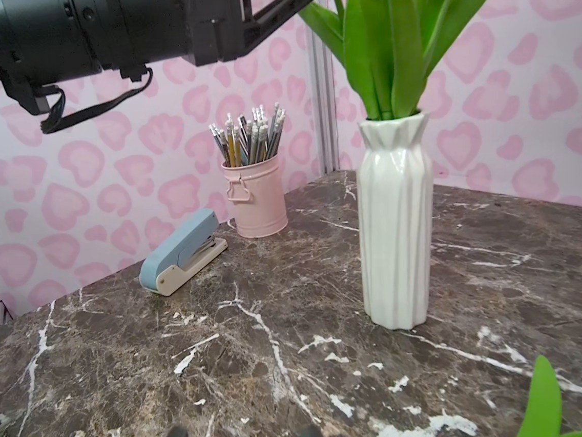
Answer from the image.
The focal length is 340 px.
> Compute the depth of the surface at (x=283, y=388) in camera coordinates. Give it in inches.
11.6 inches.
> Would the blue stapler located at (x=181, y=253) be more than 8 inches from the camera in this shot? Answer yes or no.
Yes.
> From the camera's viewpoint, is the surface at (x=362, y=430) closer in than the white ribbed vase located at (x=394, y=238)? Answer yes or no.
Yes.
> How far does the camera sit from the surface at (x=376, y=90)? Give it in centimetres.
Somewhere near 27.3 centimetres.
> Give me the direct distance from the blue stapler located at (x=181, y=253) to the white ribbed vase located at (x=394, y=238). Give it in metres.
I'd say 0.291 metres.
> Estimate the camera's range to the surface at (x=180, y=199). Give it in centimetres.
Somewhere near 66.7 centimetres.
